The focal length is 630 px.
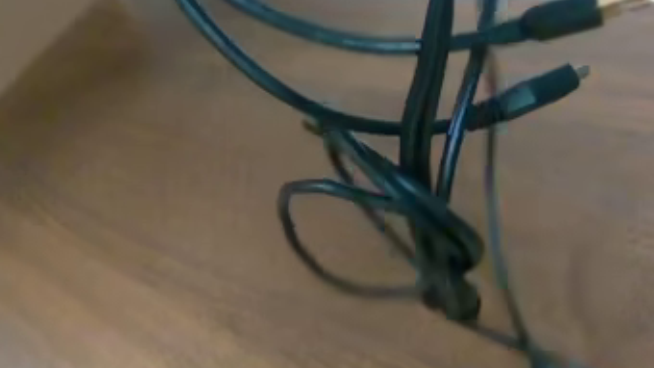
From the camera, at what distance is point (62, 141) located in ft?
2.55

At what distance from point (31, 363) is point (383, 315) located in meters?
0.33

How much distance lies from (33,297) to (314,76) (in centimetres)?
37.2

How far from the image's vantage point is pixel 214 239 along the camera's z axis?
1.856 feet

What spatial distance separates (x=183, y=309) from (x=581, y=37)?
0.42m

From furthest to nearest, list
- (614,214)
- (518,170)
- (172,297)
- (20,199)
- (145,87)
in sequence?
1. (145,87)
2. (20,199)
3. (172,297)
4. (518,170)
5. (614,214)

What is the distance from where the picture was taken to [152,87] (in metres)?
0.78

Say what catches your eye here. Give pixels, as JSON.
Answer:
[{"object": "knot", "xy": [441, 274]}]

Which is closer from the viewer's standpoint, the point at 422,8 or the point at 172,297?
the point at 172,297

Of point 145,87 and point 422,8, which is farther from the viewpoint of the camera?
point 145,87

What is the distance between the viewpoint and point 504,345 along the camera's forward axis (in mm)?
413

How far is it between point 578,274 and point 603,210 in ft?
0.18

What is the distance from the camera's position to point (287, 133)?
629 mm

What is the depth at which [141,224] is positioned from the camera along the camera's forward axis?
617 millimetres

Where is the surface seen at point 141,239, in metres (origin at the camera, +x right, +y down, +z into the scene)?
(-0.184, 0.055, 0.601)

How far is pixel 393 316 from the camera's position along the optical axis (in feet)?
1.49

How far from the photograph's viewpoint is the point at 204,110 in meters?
0.71

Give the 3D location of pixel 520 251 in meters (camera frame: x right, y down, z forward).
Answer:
(0.134, 0.048, 0.454)
